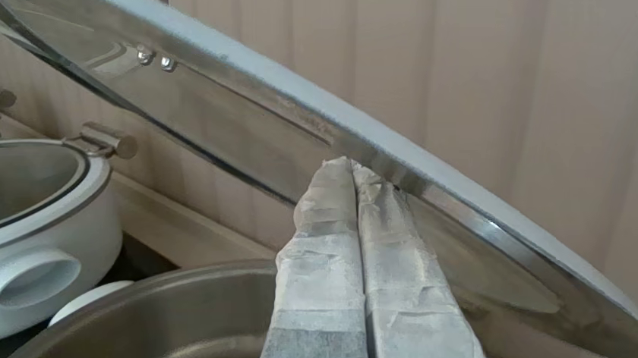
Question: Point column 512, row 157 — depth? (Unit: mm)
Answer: The camera is separated from point column 512, row 157 by 346 millimetres.

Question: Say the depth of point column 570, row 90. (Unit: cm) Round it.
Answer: In this image, the depth of point column 570, row 90 is roughly 30 centimetres.

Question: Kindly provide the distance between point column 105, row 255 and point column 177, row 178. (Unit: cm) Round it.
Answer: The distance separating point column 105, row 255 and point column 177, row 178 is roughly 17 centimetres.

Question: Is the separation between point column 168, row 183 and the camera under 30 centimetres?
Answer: no

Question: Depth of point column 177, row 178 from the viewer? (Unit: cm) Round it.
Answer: From the viewpoint of this photo, point column 177, row 178 is 69 centimetres away.

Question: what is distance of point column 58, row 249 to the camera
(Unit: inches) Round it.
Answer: Point column 58, row 249 appears at a camera distance of 19 inches.

